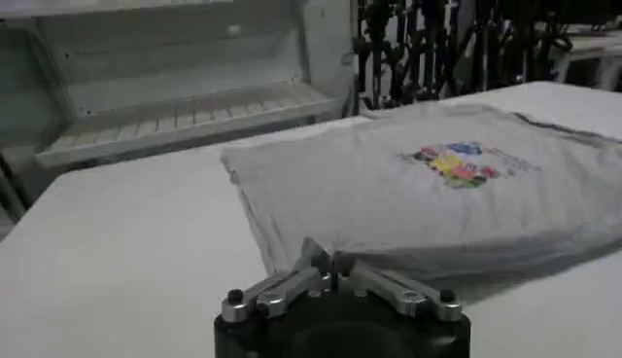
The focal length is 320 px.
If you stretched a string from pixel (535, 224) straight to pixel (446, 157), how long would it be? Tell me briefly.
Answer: About 0.191 m apart.
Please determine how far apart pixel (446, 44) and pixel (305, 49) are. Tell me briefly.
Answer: About 0.666 m, straight-line.
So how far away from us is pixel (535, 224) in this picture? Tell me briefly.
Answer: It's roughly 0.355 m from the lens.
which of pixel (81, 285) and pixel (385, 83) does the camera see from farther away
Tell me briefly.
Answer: Pixel (385, 83).
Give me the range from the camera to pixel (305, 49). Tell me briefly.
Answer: That's 1.363 m.
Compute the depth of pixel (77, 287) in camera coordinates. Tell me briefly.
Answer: It's about 0.328 m away.
